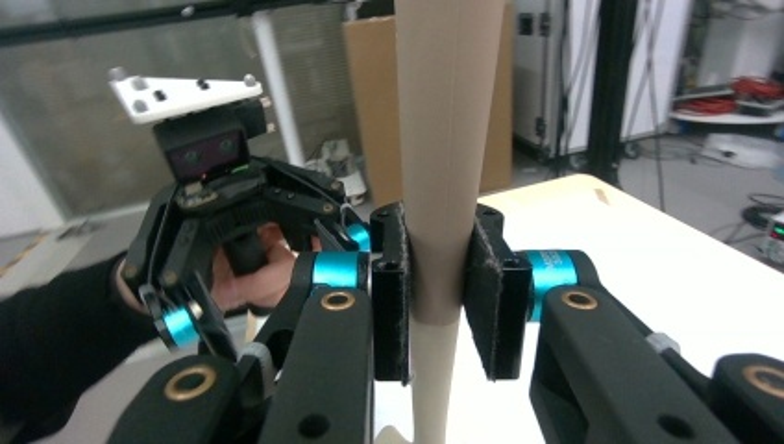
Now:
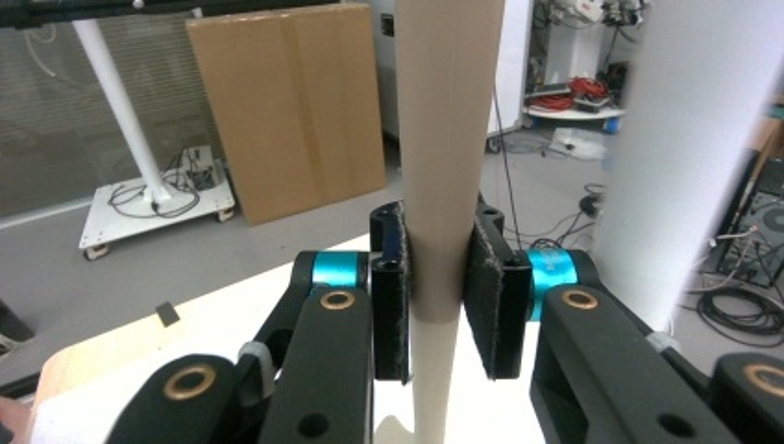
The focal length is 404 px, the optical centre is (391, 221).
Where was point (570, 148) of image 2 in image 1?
[729, 156]
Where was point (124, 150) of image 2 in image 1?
[276, 142]
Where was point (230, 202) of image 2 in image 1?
[361, 189]
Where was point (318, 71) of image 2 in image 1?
hidden
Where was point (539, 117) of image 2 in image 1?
[688, 121]
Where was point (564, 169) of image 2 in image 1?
[721, 177]
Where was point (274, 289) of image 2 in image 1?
hidden
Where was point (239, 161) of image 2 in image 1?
[374, 151]
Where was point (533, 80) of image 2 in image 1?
[683, 82]
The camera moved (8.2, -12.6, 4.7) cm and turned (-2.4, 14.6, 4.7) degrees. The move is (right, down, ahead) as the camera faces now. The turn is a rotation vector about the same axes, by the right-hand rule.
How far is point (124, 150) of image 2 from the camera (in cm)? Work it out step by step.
Match in image 1: (276, 142)
Lens distortion: small
Without the rotation = (276, 142) rotated by (2.4, -14.6, -4.7) degrees = (143, 129)
Disparity in y = 129 − 150 = -21 px
Pixels from centre = 129 − 221 = -92 px
Depth = (focal length × move down − pixels from centre × move ahead) ÷ disparity = (404 × (-12.6) − (-92) × 4.7) ÷ (-21) = (-5090.4 − (-432.4)) ÷ (-21) = -4658 ÷ (-21) = 221.8 cm
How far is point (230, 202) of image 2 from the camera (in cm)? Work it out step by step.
Match in image 1: (361, 189)
Lens distortion: small
Without the rotation = (361, 189) rotated by (2.4, -14.6, -4.7) degrees = (249, 177)
Disparity in y = 177 − 202 = -25 px
Pixels from centre = 177 − 221 = -44 px
Depth = (focal length × move down − pixels from centre × move ahead) ÷ disparity = (404 × (-12.6) − (-44) × 4.7) ÷ (-25) = (-5090.4 − (-206.8)) ÷ (-25) = -4883.6 ÷ (-25) = 195.3 cm
